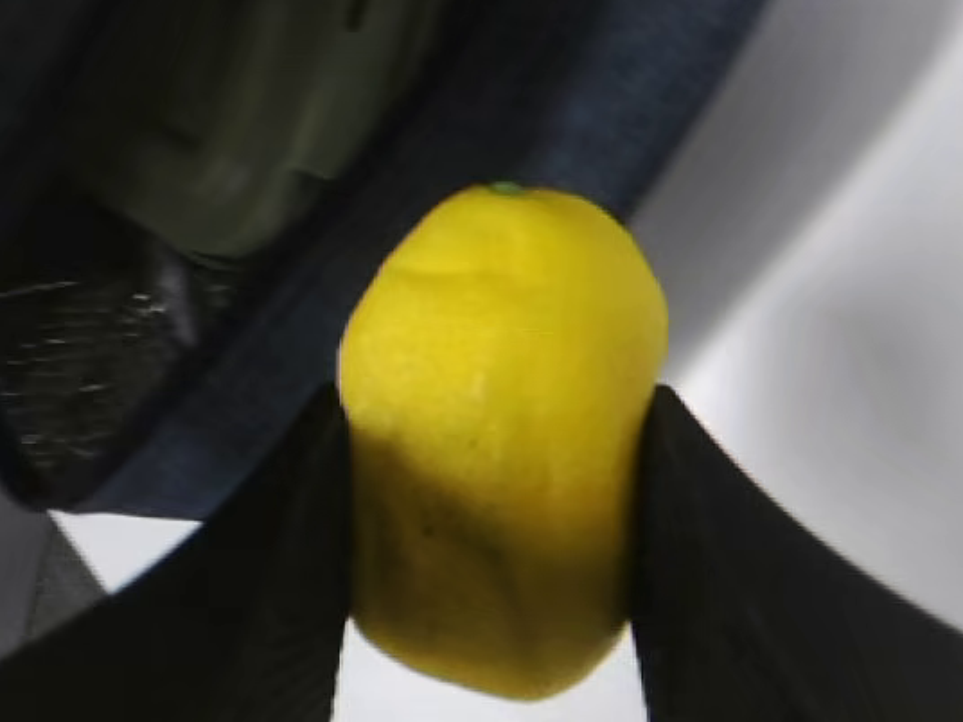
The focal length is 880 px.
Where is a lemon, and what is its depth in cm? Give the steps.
Pixel: (505, 343)
Edge pixels: (453, 681), (526, 191)
Span in pixels = √((526 - 453)² + (681 - 191)²) = 495 px
Real span ≈ 5.7 cm
Depth = focal length · real span / span in pixels = 880 · 5.7 / 495 = 10.1 cm
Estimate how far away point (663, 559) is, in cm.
9.4
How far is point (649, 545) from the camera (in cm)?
10.0
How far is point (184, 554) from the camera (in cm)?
7.8
